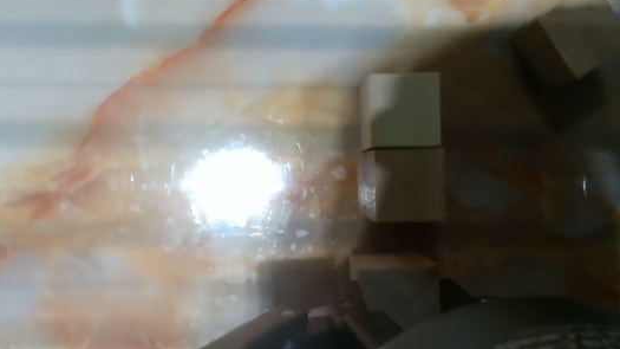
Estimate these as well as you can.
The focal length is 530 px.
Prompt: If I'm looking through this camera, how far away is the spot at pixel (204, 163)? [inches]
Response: Estimated at 9.7 inches.

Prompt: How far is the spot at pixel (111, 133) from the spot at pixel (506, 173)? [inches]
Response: They're about 7.2 inches apart.

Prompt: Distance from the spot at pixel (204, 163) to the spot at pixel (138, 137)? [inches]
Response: About 1.3 inches.

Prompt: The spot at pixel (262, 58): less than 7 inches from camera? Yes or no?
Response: no

